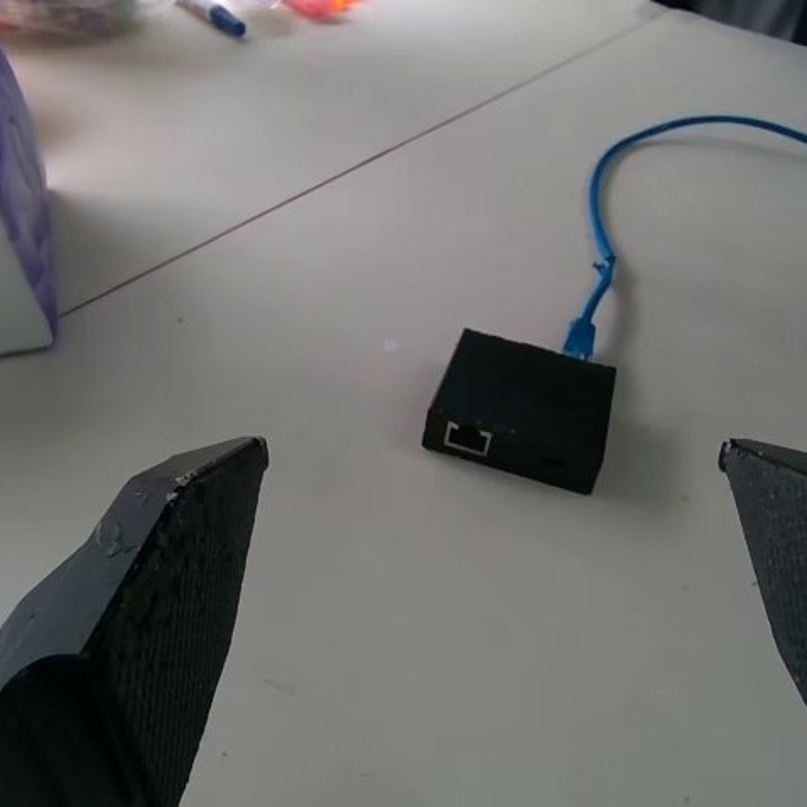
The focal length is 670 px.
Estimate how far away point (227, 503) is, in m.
0.085
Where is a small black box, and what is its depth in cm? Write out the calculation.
Pixel: (522, 409)
Endpoints: (440, 385), (606, 433)
Apparent span = √((606 - 440)² + (433 - 385)²) = 173 px
Actual span ≈ 5.4 cm
Distance = focal length · actual span / apparent span = 670 · 5.4 / 173 = 20.9 cm
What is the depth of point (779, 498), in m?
0.087
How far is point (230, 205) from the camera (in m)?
0.318
